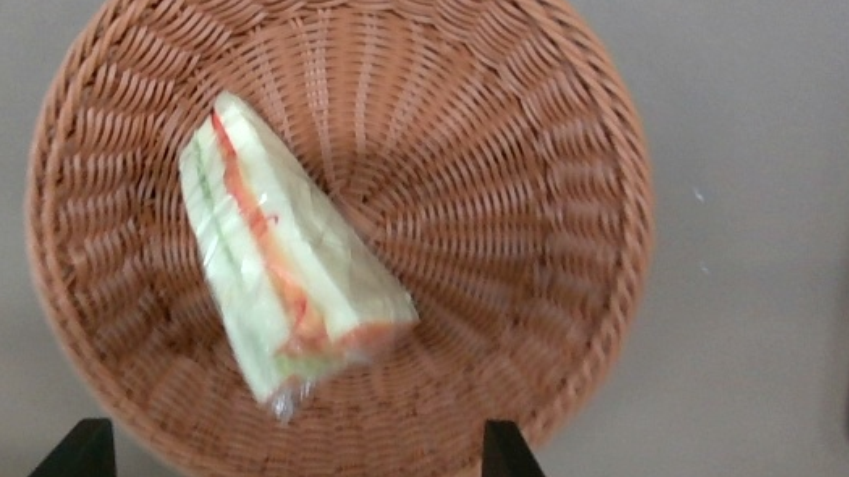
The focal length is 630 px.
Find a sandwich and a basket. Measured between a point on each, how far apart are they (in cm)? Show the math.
Sandwich: at (288, 261), depth: about 24.3 cm
Basket: at (476, 154), depth: about 32.2 cm
Offset across the image: about 10.2 cm
Depth offset = 32.2 - 24.3 = 7.9 cm
Total distance = sqrt(offset across the image^2 + depth offset^2) = sqrt(10.2^2 + 7.9^2) = 12.9 cm
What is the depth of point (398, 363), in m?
0.347
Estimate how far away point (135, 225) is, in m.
0.336
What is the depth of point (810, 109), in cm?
32.9
